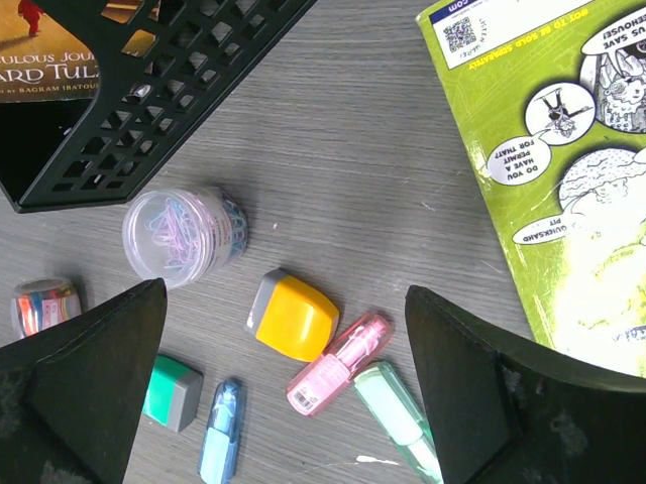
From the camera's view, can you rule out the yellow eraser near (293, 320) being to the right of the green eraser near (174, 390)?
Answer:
no
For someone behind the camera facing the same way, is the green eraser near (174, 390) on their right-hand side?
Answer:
no
